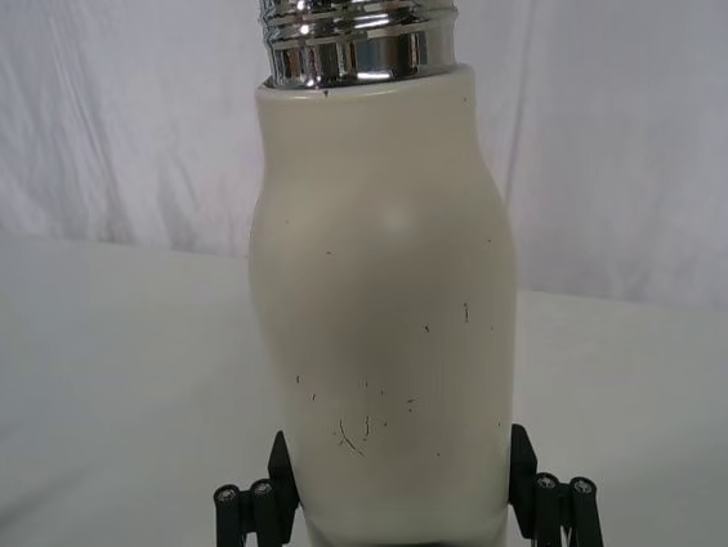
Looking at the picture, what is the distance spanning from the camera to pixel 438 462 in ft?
0.421

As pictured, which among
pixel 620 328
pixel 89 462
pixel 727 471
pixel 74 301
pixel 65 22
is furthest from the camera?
pixel 65 22

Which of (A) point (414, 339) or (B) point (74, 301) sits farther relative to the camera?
(B) point (74, 301)

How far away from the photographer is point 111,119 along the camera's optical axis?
0.625 metres

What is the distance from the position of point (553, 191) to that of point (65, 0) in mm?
571

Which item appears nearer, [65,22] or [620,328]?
[620,328]

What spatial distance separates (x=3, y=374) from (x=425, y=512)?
40.6 centimetres

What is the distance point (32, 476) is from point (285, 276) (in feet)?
0.951

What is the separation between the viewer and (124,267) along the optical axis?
0.579 m

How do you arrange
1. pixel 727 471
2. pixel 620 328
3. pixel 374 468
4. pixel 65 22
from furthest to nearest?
pixel 65 22 → pixel 620 328 → pixel 727 471 → pixel 374 468

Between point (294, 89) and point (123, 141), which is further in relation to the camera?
point (123, 141)

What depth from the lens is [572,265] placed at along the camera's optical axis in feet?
1.540

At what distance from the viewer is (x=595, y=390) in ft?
1.042

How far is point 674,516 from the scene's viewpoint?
23.3cm

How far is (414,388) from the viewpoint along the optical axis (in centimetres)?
11.6

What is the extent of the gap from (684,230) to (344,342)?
0.418 meters

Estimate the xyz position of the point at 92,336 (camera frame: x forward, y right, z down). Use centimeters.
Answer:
(44.7, -23.7, 5.5)

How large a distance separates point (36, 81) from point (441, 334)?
0.731 metres

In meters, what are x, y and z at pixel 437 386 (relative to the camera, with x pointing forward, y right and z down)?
(0.117, 0.017, 0.026)

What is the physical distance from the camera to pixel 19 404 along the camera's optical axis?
36.8 cm

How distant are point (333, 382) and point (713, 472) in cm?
24.3

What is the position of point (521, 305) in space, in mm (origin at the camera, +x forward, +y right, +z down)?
(422, 132, 27)

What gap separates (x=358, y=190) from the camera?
100 mm
